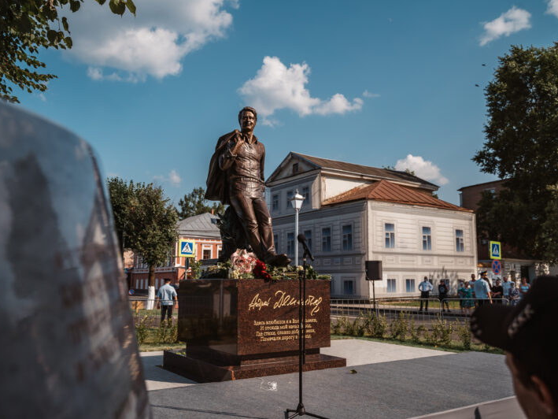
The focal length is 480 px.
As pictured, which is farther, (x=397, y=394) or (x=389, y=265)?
(x=389, y=265)

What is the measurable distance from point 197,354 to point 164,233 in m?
30.4

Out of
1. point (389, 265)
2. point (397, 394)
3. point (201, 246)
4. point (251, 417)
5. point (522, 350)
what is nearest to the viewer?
point (522, 350)

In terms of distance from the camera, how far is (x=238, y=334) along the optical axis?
283 inches

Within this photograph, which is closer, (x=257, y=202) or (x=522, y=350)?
(x=522, y=350)

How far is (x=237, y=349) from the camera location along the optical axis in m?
7.16

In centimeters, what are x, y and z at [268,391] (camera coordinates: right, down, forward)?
(-14, 245, 642)

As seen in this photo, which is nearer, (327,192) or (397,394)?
(397,394)

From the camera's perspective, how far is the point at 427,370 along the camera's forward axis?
26.1 ft

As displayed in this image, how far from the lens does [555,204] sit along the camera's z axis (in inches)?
1237

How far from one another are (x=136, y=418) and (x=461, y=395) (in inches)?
251

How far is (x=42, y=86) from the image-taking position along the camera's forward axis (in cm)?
1231

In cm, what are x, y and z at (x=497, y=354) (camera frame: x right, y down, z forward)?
(474, 314, 1034)

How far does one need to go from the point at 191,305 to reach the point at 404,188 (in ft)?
102

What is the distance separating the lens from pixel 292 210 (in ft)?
131

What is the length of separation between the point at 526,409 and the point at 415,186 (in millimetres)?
43324

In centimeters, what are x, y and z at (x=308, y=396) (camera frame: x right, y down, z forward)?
(38, 238, 606)

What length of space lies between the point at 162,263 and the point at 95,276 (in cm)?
3860

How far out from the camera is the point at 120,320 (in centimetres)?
72

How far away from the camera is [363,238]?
3236 cm

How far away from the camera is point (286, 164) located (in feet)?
135

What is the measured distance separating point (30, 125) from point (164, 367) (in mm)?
8444

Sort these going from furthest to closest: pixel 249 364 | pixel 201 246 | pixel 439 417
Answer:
1. pixel 201 246
2. pixel 249 364
3. pixel 439 417
